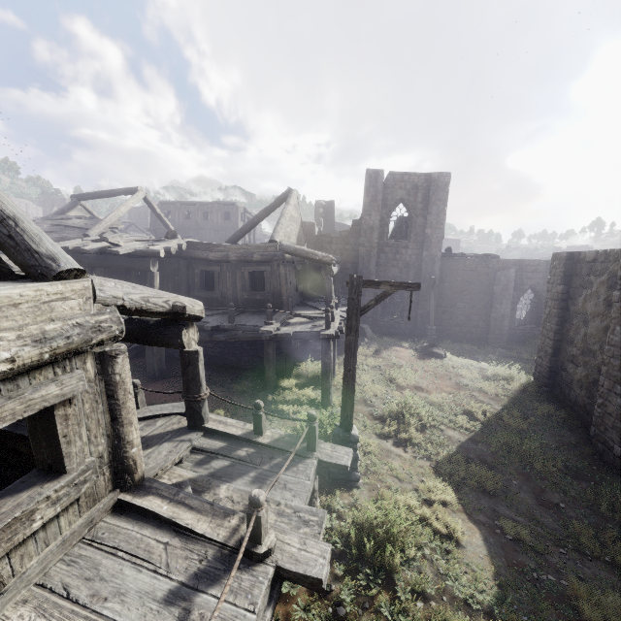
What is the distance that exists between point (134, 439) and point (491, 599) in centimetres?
584

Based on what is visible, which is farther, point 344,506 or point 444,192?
point 444,192

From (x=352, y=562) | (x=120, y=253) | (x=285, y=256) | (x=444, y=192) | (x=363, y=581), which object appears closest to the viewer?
(x=363, y=581)

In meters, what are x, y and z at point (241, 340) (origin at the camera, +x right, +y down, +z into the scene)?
(-2.65, 1.13, 11.87)

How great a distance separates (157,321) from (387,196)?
69.3 feet

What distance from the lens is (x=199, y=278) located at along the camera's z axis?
14312 mm

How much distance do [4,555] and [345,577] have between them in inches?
170

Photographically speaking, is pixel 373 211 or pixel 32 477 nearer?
pixel 32 477

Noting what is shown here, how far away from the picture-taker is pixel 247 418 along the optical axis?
9617 millimetres

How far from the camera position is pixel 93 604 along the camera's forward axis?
311 centimetres

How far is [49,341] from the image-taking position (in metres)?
3.13

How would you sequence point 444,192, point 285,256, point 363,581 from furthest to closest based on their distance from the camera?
point 444,192, point 285,256, point 363,581

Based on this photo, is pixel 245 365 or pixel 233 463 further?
pixel 245 365

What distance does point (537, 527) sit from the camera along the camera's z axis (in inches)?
274

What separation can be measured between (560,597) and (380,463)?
3813 mm

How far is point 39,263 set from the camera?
3.25m

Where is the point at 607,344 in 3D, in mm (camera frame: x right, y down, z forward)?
(9114, 1056, 9516)

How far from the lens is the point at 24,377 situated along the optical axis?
10.1 feet

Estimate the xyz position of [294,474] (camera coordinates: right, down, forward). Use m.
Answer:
(-0.28, 2.87, 5.42)

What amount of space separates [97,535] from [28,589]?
27.3 inches

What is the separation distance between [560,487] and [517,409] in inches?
144

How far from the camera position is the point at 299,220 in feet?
61.3

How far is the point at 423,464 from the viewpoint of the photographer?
8.84 m
